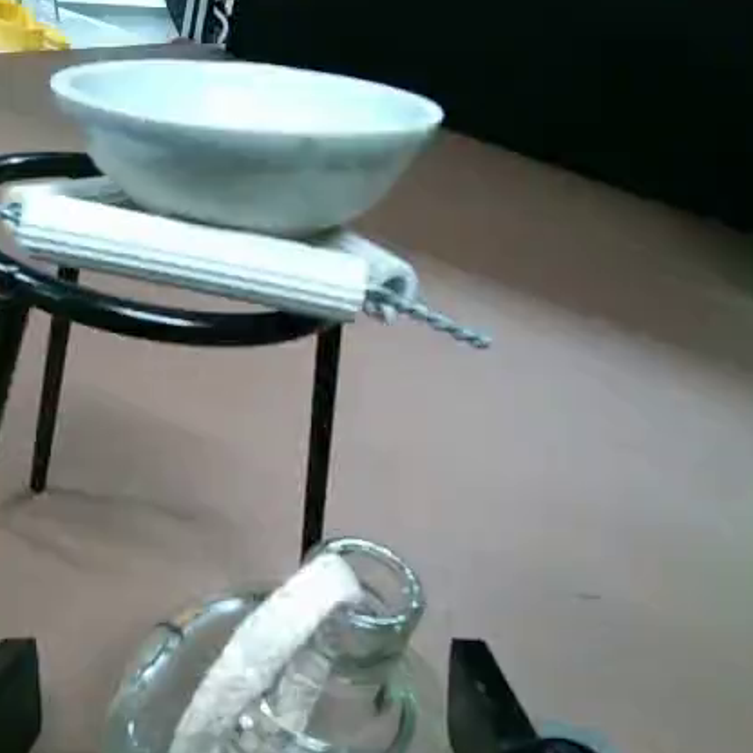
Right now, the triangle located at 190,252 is 9.0 cm from the gripper tips.
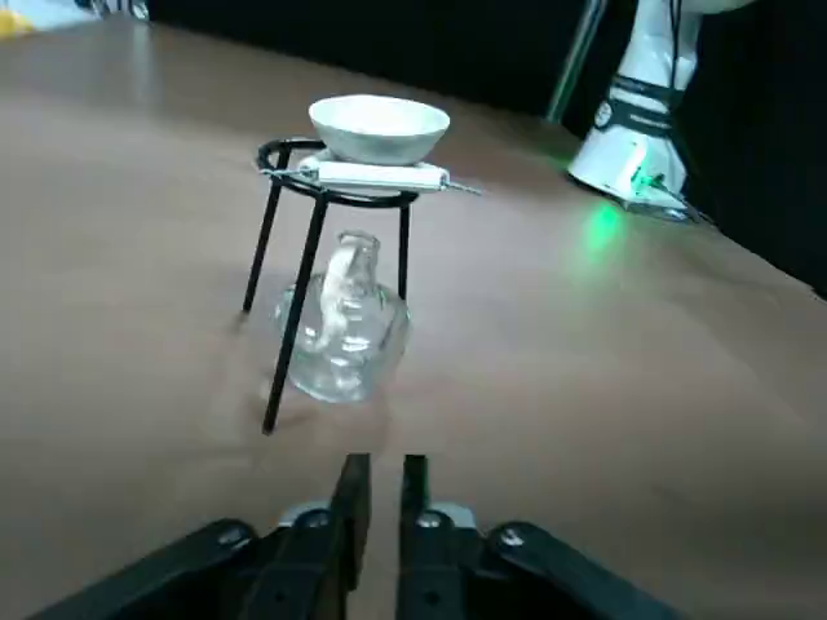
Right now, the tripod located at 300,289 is 10.9 cm from the gripper tips.
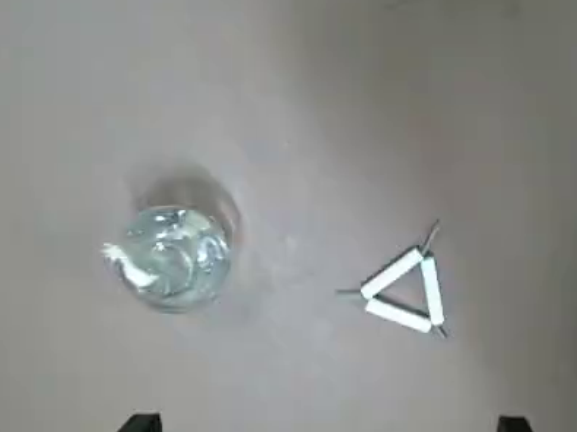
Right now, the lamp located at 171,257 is 25.4 cm from the gripper tips.
